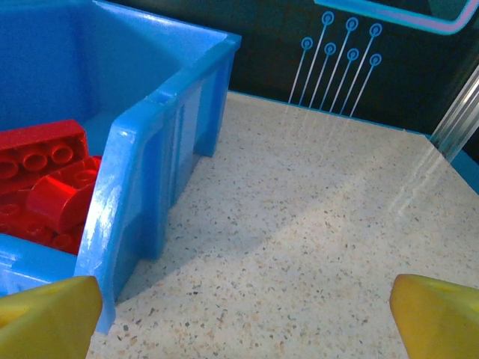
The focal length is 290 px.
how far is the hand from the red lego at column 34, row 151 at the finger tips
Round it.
Approximately 16 cm.
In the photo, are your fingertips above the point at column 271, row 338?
Yes.
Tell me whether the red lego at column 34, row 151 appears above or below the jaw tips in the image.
Above.
